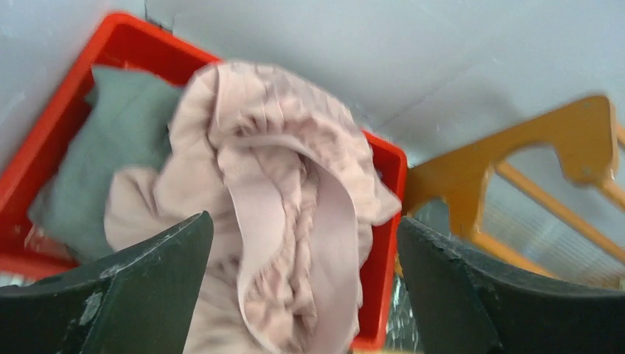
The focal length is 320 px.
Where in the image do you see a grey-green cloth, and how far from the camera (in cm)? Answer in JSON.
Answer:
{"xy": [126, 148], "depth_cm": 29.8}

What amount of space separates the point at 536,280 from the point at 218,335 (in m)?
0.268

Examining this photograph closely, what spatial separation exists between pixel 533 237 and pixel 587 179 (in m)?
0.300

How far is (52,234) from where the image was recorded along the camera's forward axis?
295mm

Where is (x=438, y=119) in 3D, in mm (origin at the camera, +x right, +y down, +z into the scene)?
(212, -97, 509)

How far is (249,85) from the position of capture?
29.1 centimetres

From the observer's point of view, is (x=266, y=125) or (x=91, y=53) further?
(x=91, y=53)

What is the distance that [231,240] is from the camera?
0.269 meters

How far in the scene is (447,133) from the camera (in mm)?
533

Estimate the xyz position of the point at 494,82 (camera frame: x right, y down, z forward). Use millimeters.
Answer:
(249, -130, 419)

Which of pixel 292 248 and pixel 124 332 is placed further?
pixel 292 248

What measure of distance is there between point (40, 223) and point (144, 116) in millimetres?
142

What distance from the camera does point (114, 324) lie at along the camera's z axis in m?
0.072

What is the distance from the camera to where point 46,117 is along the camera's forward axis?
1.006ft

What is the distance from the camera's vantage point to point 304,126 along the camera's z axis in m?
0.301

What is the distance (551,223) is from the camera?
0.536m

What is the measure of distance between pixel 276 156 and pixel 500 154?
0.300 m

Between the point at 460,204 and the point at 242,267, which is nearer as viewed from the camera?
the point at 242,267
